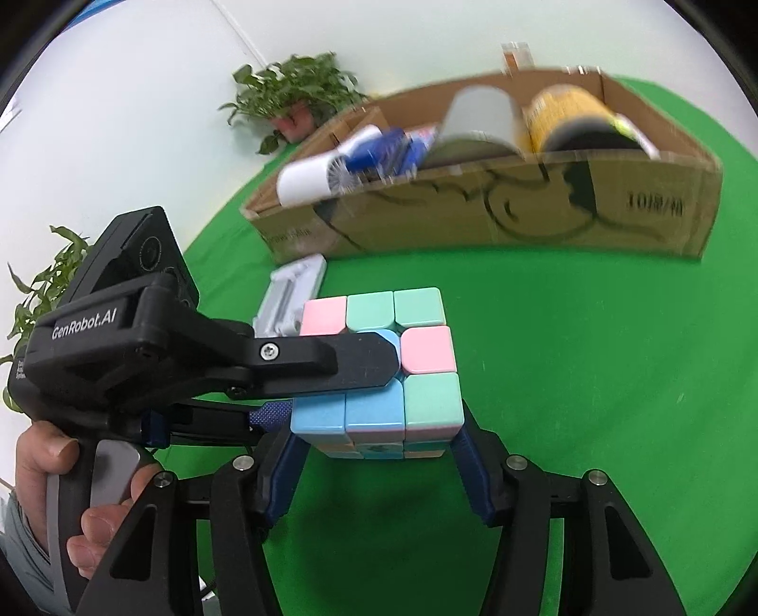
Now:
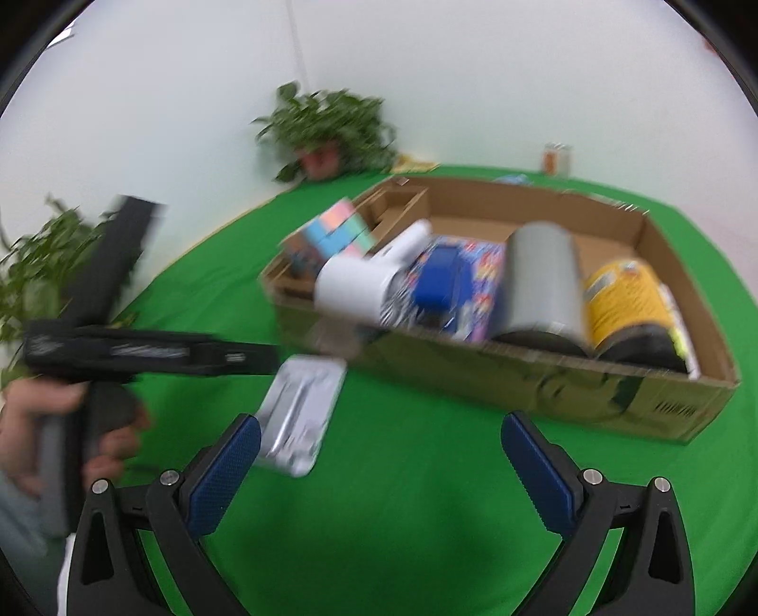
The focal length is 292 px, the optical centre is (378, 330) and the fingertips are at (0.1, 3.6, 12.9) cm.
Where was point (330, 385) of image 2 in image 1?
[310, 274]
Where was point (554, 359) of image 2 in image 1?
[479, 164]
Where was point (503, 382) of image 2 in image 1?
[453, 213]
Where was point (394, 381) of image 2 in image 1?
[367, 253]
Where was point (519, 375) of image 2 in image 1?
[460, 196]
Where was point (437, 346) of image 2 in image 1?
[378, 193]
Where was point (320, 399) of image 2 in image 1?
[302, 287]
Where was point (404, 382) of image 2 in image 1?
[375, 249]
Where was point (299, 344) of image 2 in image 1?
[285, 255]
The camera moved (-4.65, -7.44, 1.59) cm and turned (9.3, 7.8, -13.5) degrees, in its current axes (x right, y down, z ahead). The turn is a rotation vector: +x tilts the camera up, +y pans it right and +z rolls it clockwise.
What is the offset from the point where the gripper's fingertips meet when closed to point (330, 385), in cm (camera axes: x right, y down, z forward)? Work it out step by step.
Match in image 1: (310, 274)
Lens distortion: small
Without the rotation = (310, 274) rotated by (-9.3, -7.8, 13.5) degrees = (279, 301)
Parallax in y = 301 - 385 = -84 px
Pixels from centre = 301 - 330 = -29 px
Depth = (focal length · move down - pixels from centre · move ahead) / parallax = (292 · (-7.44) - (-29) · 1.59) / (-84) = (-2172.48 - (-46.11)) / (-84) = -2126.37 / (-84) = 25.3 cm
Right of the camera = (x - centre x) · depth / focal length = (330 - 378) · 25.3 / 292 = -4.2 cm
Down from the camera = (y - centre y) · depth / focal length = (385 - 330) · 25.3 / 292 = 4.8 cm
From the fingertips = (right, down, depth) - fingertips = (-4.2, 4.8, 25.3) - (0.1, 3.6, 12.9) = (-4.3, 1.2, 12.4) cm
Between the fingers? no
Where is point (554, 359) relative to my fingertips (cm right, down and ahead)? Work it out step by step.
Match in image 1: (479, 164)
Lens distortion: too large to triangulate
Depth by eye ≈ 15.0 cm
Right of the camera ≈ 10.5 cm
Down from the camera ≈ 1.7 cm
From the fingertips = (right, down, depth) - fingertips = (10.5, 1.7, 15.0) - (0.1, 3.6, 12.9) = (10.4, -1.9, 2.1) cm
Between the fingers? no
